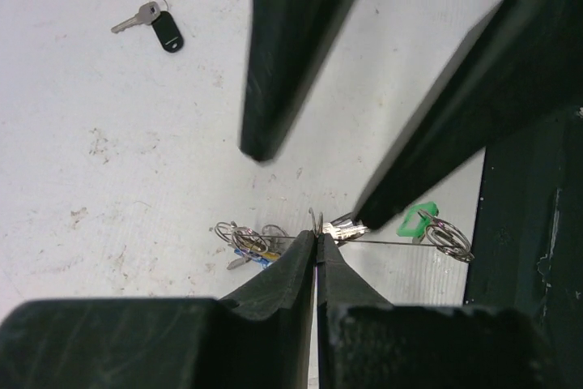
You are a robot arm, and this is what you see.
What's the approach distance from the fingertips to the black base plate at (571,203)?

roughly 0.103 m

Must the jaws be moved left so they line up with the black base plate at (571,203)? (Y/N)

N

